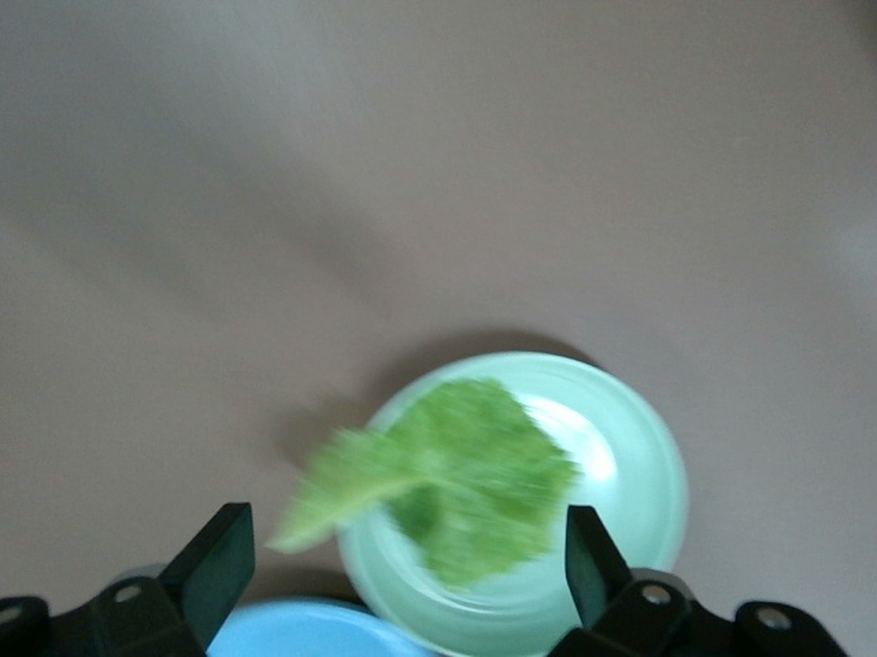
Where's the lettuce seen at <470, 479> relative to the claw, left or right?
Right
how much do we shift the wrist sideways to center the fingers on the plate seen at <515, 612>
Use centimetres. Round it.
Right by 6 centimetres
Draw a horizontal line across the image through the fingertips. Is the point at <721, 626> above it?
No
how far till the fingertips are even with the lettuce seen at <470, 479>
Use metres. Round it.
0.14 metres
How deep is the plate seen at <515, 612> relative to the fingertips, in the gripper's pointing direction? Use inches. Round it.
6 inches
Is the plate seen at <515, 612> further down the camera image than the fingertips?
Yes
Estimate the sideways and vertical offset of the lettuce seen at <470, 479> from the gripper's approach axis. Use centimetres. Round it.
Right by 3 centimetres, down by 4 centimetres
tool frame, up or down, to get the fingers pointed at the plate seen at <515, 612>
Down
